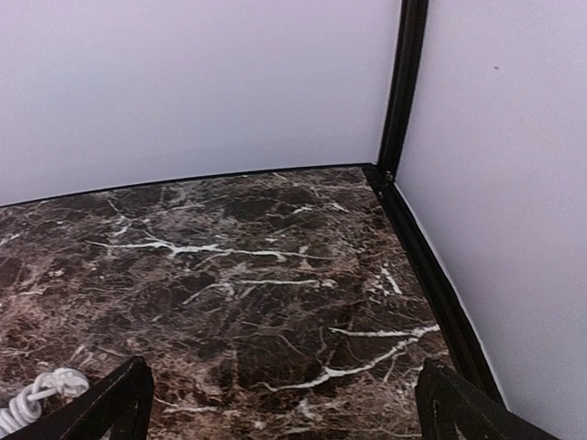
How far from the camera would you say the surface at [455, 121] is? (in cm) It's 34.7 cm away.
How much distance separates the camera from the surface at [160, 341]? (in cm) It's roughly 28.4 cm from the lens.
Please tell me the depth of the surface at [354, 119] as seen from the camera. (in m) That's 0.488 m.
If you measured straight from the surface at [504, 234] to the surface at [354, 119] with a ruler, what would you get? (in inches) My estimate is 11.8 in.
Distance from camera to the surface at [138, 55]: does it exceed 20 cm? yes
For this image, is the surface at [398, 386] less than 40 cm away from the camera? yes
